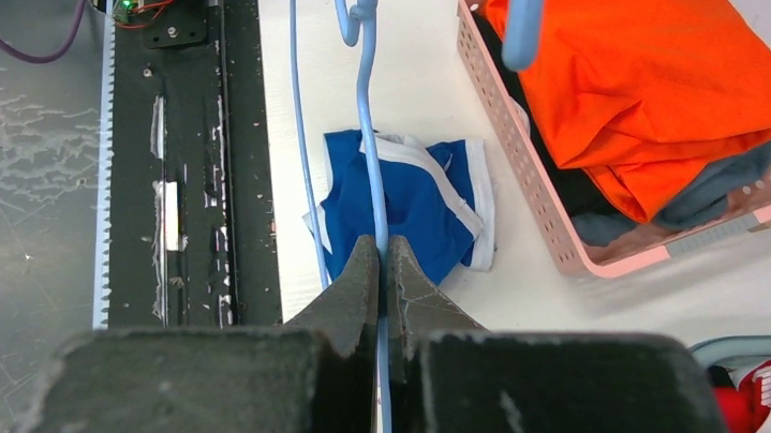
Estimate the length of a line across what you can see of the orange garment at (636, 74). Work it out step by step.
Actual size: about 19.3 cm
Edge pixels: (541, 133), (736, 13)
Size in the image = sqrt((736 - 541)^2 + (133 - 13)^2) = 229 px
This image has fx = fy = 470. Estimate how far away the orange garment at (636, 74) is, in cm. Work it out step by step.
Distance = focal length * actual size / size in the image = 470 * 19.3 / 229 = 39.6 cm
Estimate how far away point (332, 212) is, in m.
0.420
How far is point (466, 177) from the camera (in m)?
0.441
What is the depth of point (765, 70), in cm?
35.6
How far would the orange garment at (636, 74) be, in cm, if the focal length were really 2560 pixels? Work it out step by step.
Distance = focal length * actual size / size in the image = 2560 * 19.3 / 229 = 215.8 cm
